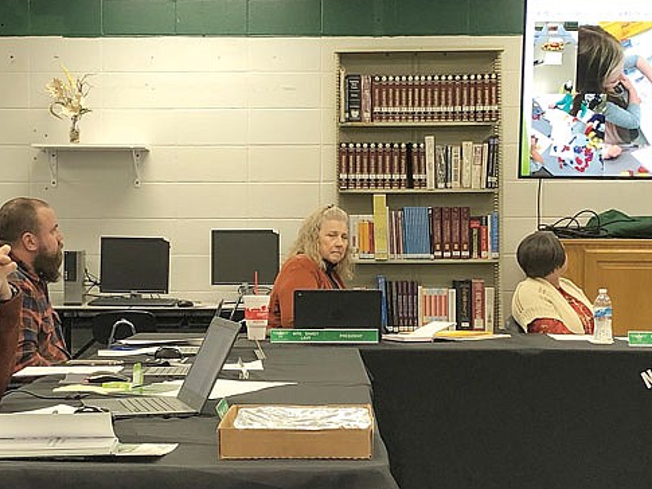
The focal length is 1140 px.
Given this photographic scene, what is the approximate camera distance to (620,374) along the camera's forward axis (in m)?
4.03

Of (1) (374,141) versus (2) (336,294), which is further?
(1) (374,141)

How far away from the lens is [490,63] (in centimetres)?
683

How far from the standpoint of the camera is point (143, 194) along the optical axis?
695cm

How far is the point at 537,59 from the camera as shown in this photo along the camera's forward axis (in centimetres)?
645

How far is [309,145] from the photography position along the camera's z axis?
692 centimetres

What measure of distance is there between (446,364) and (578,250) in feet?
7.76

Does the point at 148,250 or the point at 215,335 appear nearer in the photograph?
the point at 215,335

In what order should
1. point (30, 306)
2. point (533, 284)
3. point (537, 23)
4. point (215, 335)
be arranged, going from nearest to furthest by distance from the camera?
point (215, 335)
point (30, 306)
point (533, 284)
point (537, 23)

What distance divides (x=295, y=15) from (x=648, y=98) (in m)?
2.13

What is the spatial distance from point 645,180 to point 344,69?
1907mm

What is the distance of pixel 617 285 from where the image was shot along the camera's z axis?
6188 millimetres

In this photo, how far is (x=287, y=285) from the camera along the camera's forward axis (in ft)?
16.7

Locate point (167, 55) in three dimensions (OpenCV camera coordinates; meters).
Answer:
(-0.97, -1.15, 6.92)

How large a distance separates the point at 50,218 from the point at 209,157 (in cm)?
289

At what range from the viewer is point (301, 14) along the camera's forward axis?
6912 mm

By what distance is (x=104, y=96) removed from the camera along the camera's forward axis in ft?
22.7

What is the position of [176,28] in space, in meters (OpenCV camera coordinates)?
(-0.91, -1.31, 6.93)

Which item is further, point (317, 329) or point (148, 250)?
point (148, 250)

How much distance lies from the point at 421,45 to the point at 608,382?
3318mm

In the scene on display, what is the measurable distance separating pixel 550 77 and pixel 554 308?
1.90 m

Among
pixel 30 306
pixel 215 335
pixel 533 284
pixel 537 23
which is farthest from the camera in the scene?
pixel 537 23

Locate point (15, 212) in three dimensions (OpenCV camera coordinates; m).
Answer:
(-1.11, -0.11, 4.06)
